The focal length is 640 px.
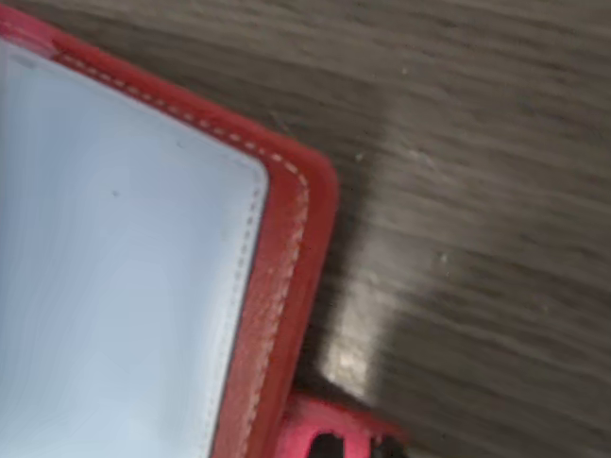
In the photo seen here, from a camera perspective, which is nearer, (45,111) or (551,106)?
(551,106)

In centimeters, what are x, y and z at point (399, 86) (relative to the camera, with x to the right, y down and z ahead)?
(1.4, -2.0, 9.2)

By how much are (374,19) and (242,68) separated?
0.02 meters

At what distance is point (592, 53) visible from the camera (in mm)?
79

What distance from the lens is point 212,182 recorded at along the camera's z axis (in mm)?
101

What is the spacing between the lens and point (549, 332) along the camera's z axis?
0.09 meters

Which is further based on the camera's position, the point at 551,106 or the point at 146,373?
the point at 146,373

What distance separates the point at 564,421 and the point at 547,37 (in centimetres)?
5.3

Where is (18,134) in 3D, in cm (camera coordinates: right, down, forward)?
(-4.8, -1.6, 11.3)

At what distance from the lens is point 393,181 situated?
0.10 meters

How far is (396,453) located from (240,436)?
0.03 meters

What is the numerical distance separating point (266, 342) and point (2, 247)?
0.167ft

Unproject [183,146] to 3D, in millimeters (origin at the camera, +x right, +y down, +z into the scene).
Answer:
(-19, -13, 101)

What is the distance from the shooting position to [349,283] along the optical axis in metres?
0.10

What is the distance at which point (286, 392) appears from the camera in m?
0.11

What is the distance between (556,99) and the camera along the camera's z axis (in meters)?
0.08

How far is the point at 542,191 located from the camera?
88mm

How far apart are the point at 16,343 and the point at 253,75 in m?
0.06

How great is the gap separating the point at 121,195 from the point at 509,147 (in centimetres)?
6.2

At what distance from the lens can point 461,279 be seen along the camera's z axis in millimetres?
97
